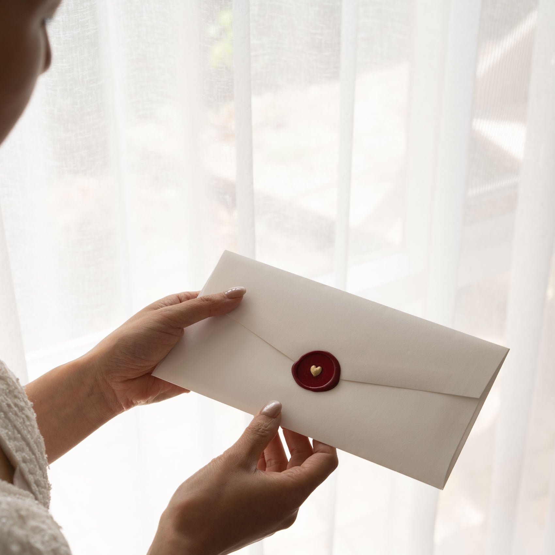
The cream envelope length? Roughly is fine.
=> 20 cm
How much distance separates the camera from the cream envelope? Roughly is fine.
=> 58 cm
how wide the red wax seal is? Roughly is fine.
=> 3 cm
